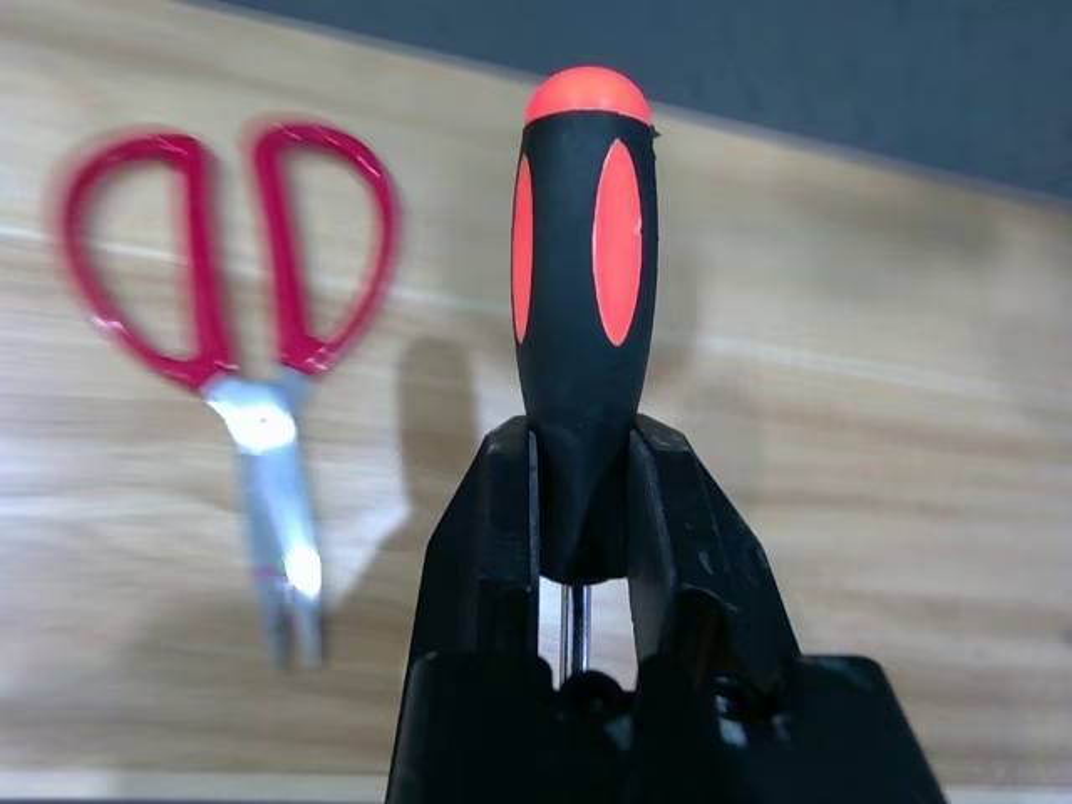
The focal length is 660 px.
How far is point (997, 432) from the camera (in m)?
0.246
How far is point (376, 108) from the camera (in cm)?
23.2
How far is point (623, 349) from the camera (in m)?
0.115
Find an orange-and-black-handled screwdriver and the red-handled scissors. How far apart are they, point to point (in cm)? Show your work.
Orange-and-black-handled screwdriver: pixel (587, 225), depth ≈ 11.2 cm
Red-handled scissors: pixel (258, 411), depth ≈ 19.0 cm
Difference across the image ≈ 9.4 cm
Depth difference = 19.0 − 11.2 = 7.8 cm
Total distance = √(difference across the image² + depth difference²) = √(9.4² + 7.8²) = 12.2 cm
